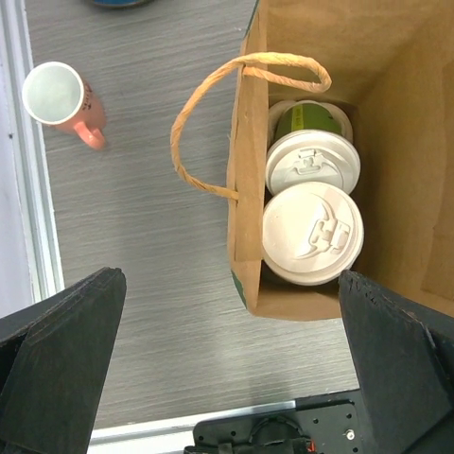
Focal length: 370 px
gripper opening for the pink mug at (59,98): 5.9 centimetres
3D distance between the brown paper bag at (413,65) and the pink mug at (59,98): 37.1 centimetres
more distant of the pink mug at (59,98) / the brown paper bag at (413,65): the pink mug
